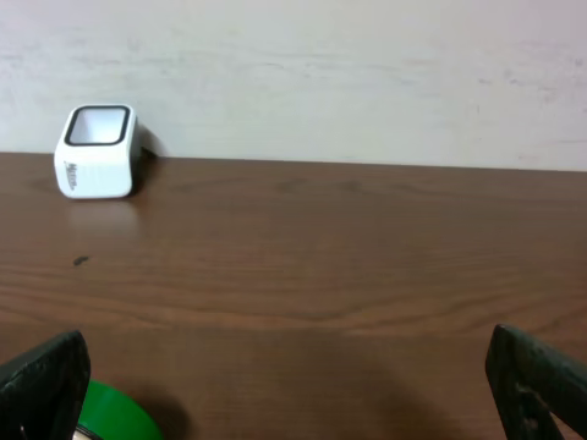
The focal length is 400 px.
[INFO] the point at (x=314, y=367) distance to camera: 292 mm
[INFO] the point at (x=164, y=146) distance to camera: 598 mm
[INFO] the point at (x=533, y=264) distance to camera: 415 mm
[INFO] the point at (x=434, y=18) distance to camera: 513 mm
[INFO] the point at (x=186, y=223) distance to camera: 450 mm
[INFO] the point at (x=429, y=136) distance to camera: 595 mm
